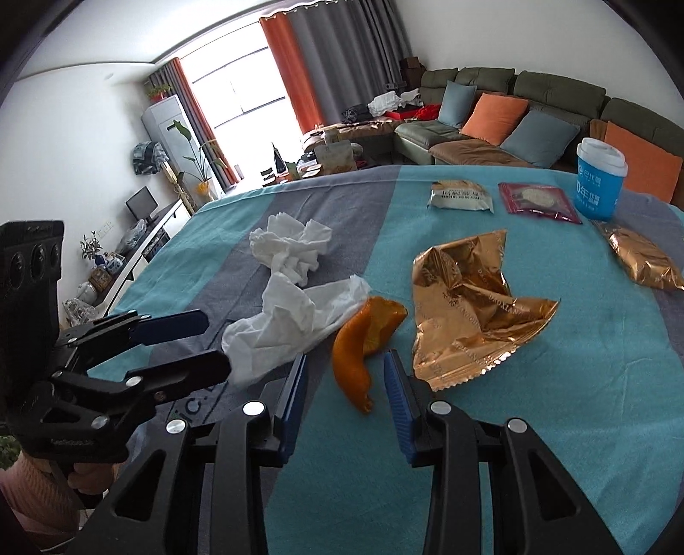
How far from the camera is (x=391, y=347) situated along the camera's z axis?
14.4 cm

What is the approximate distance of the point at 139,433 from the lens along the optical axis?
13.6 cm

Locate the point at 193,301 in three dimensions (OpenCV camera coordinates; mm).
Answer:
(-150, 5, 231)

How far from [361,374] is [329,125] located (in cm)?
365.3

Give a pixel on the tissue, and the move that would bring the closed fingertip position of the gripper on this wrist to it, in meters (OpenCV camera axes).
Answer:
[291,325], offset (-0.032, -0.020, 0.021)

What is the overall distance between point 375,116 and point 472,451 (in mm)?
2937

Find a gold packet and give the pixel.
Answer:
(641,256)

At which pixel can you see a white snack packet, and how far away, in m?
(460,197), 0.214 m

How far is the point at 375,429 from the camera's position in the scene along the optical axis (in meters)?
0.12

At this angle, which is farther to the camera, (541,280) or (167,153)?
(167,153)

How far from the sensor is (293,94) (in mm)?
2570

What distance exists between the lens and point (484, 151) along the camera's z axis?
1.11 m

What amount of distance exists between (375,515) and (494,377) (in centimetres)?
8.9

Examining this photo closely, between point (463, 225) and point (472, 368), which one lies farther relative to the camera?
point (463, 225)

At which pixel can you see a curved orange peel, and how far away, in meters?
[355,342], 0.132 meters

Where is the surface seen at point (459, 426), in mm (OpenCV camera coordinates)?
(34, 38, 65)

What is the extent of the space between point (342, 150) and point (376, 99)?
81.37 inches

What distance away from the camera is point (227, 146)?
304.6 cm

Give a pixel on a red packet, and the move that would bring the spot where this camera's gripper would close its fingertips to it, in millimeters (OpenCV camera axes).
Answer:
[539, 203], offset (188, -127, 63)

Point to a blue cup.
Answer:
(599,184)

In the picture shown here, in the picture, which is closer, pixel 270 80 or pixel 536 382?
pixel 536 382

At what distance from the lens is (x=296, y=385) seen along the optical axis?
9.4cm

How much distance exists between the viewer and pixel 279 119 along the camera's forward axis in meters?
2.90
